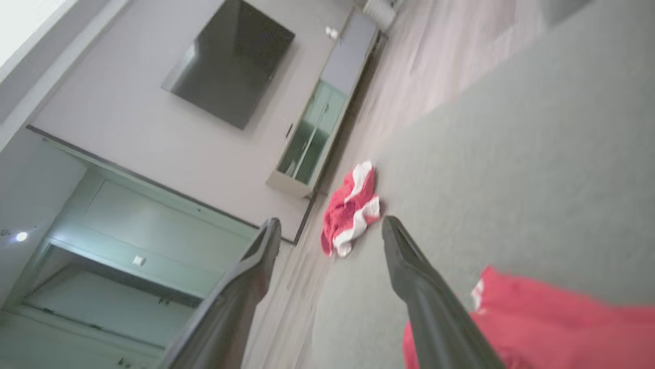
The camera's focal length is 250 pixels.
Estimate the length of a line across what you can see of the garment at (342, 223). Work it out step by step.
Real size ≈ 18.7 cm
Endpoints: (323, 250), (374, 181)
Size in the image = √((374 − 323)² + (250 − 181)²) = 86 px
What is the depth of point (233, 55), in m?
2.31
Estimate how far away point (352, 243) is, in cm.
47.5
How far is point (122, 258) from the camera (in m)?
2.60
